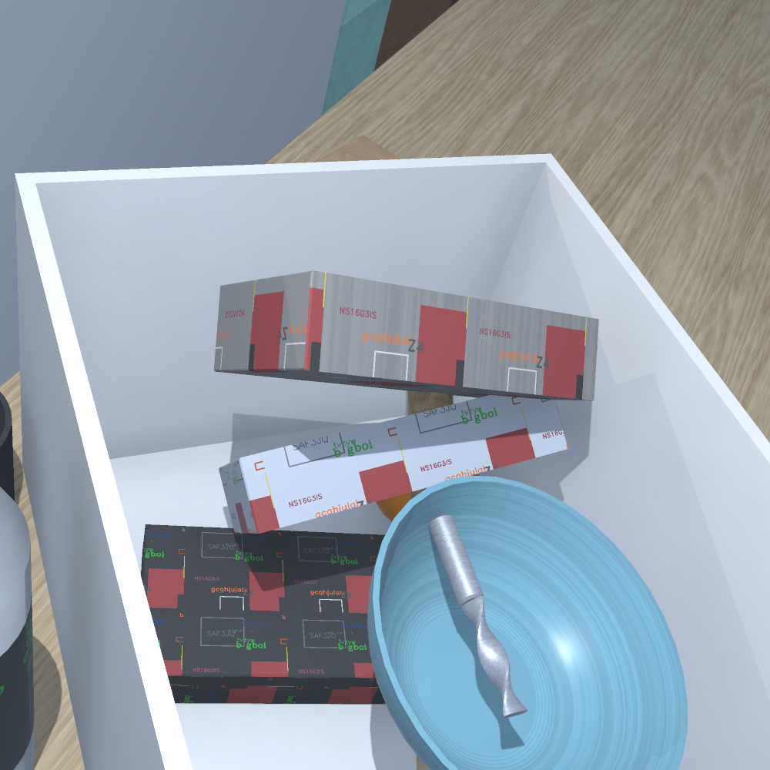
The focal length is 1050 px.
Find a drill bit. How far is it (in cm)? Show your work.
Position in the image: (474, 609)
Opposite edges: (439, 515), (515, 715)
Span in pixels = sqrt((515 - 439)**2 + (715 - 515)**2) = 214 px
Real span ~ 9.6 cm
Distance from the camera = focal length * real span / span in pixels = 1050 * 9.6 / 214 = 47.1 cm
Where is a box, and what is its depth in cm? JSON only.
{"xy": [402, 339], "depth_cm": 46.4}
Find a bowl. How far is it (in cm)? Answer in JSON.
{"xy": [548, 628], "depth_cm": 53.1}
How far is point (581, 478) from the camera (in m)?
0.615
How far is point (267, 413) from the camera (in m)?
0.688
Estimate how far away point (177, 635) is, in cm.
55.7
